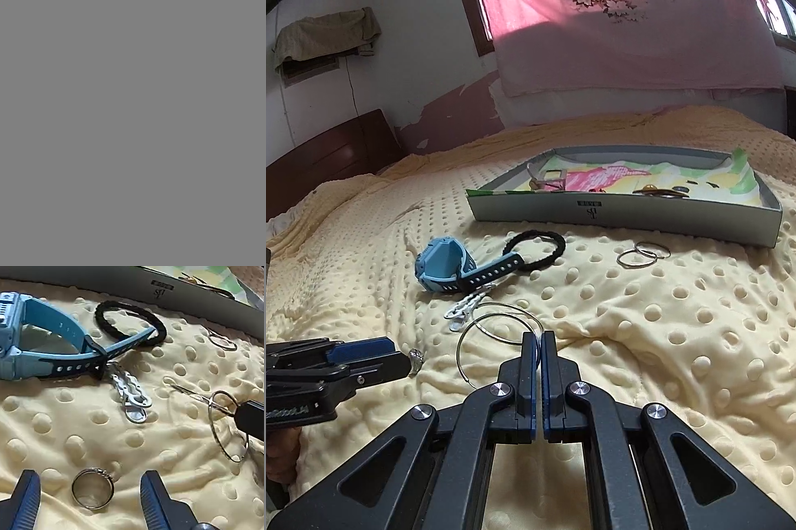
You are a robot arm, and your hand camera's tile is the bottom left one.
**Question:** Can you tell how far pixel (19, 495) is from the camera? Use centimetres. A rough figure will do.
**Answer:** The camera is 9 centimetres from pixel (19, 495).

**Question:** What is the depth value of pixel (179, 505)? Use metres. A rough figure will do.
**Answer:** That's 0.09 metres.

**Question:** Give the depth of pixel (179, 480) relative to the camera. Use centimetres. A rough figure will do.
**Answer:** Approximately 14 centimetres.

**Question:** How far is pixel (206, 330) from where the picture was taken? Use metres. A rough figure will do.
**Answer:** 0.26 metres, roughly.

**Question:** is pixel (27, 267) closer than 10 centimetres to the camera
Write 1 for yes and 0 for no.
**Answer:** 0

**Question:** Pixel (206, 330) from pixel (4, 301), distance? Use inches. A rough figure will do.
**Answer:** They're about 7 inches apart.

